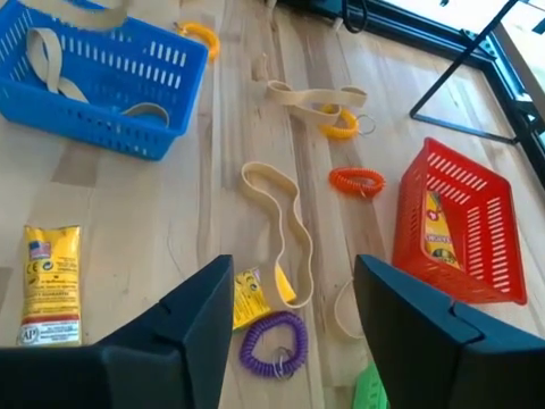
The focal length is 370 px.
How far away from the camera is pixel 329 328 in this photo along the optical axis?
0.304 meters

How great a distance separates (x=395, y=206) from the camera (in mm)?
408

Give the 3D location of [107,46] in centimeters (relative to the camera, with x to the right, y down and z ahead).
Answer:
(-15.1, -14.5, 33.2)

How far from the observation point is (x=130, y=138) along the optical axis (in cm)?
28.8

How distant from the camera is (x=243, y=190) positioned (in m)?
0.339

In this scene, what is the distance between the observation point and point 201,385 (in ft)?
0.226

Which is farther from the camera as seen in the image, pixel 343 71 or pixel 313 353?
pixel 343 71

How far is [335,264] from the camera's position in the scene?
1.111ft

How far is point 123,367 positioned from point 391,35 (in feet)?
2.194

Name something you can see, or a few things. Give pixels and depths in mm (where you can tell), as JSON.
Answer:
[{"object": "orange coil", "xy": [355, 180], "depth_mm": 399}, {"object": "long tan band", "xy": [284, 228]}, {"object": "small yellow crayon packet", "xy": [250, 298], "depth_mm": 275}]

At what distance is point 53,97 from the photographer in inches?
9.84

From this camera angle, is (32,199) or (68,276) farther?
(32,199)

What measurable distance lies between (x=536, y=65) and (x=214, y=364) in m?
0.436

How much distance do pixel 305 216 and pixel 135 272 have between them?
0.533 ft

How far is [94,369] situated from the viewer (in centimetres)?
3.4

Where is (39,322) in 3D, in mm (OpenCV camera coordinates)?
(-136, 69, 211)

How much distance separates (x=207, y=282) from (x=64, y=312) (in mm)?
184

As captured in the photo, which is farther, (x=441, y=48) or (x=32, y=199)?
(x=441, y=48)
